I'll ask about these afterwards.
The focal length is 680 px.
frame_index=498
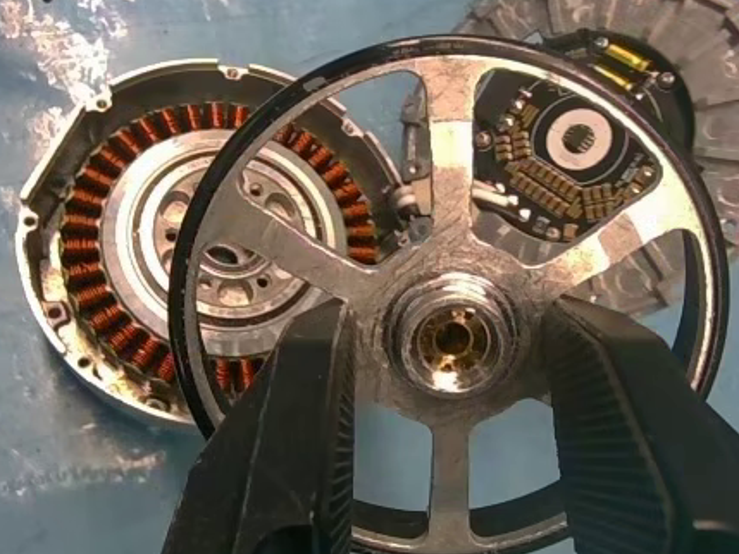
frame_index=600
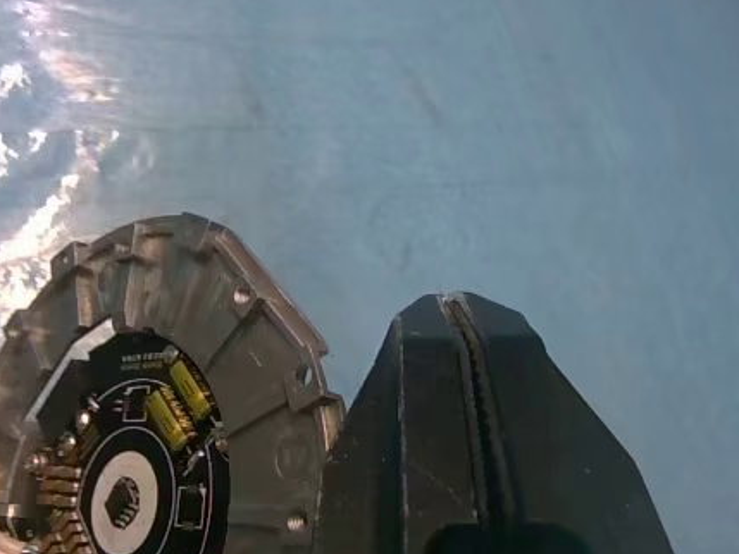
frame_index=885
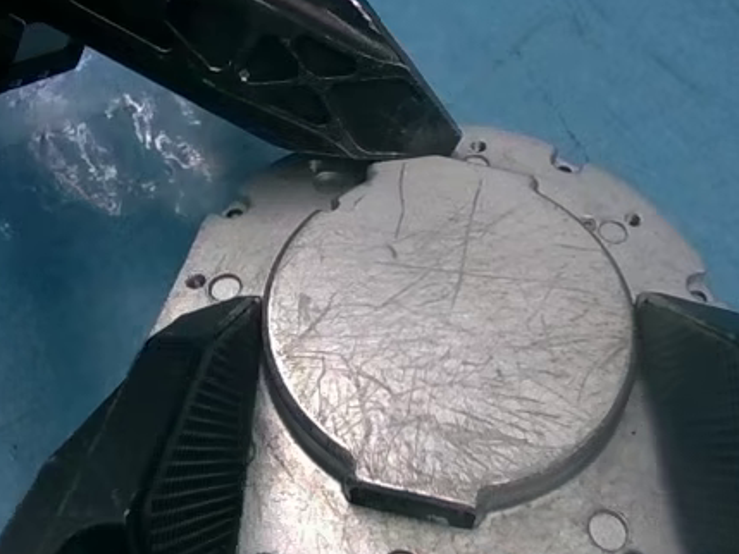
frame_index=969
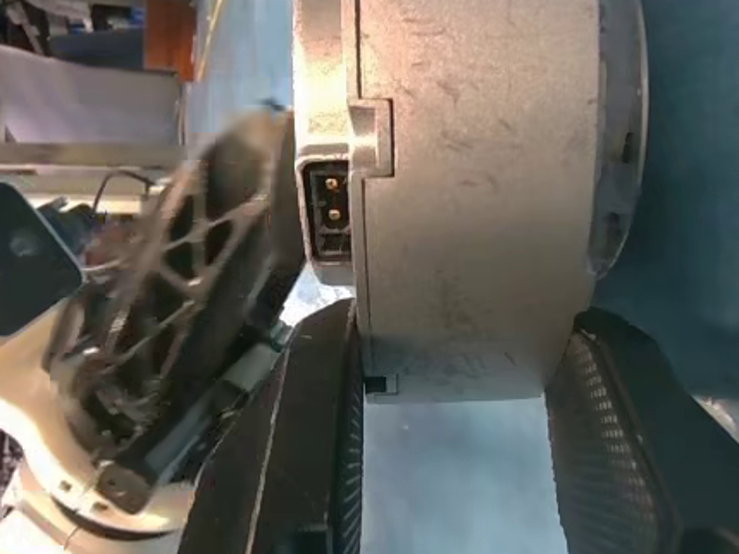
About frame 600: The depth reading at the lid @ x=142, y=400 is 5.2 in.
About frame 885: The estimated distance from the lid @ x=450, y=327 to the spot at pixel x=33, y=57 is 3.5 in.
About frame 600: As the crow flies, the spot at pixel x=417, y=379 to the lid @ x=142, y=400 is 3.0 in.
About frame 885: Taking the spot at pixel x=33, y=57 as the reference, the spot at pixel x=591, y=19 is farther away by 4.5 in.
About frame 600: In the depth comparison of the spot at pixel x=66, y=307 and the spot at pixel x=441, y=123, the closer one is the spot at pixel x=66, y=307.
